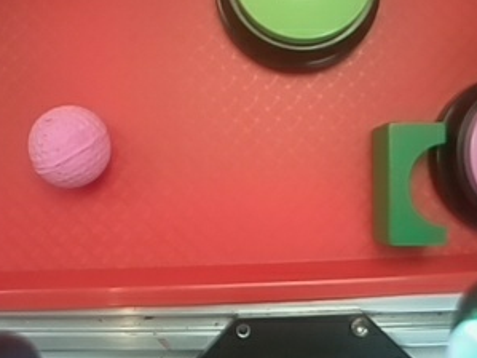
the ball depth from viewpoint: 262 mm
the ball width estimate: 41 mm
